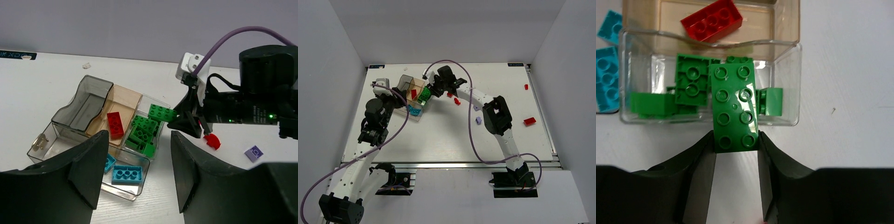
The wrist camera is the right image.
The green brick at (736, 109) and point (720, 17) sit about 13.4 cm from each other.
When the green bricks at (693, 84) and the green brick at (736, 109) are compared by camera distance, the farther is the green bricks.
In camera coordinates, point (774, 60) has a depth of 23.2 cm.
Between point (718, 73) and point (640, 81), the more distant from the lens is point (640, 81).
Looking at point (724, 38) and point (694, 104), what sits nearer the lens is point (694, 104).
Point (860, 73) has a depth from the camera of 26.4 cm.
